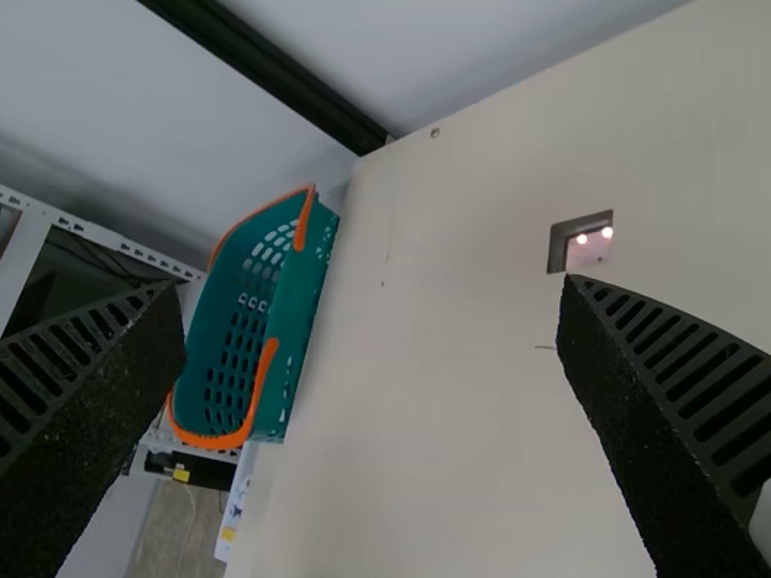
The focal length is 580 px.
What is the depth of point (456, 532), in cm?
48.5
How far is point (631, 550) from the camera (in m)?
0.380
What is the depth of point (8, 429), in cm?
7.1
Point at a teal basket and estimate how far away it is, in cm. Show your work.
Position in the image: (232, 396)
Edges: (219, 448), (282, 199)
Apparent size = √((282 - 219)² + (448 - 199)²) = 257 px
Physical size ≈ 38.3 cm
Distance from the camera = focal length × physical size / apparent size = 580 × 38.3 / 257 = 86.4 cm
